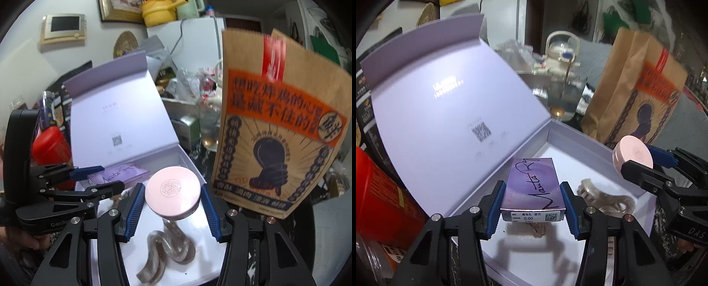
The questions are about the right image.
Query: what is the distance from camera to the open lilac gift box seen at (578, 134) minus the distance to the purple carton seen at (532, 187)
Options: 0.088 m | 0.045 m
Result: 0.088 m
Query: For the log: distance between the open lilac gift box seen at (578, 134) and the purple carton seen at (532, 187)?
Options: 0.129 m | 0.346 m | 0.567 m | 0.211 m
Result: 0.129 m
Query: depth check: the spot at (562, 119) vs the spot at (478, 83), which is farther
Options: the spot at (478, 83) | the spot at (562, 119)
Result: the spot at (562, 119)
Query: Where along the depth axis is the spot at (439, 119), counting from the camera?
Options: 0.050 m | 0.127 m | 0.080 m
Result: 0.127 m
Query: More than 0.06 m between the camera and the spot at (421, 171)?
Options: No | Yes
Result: Yes
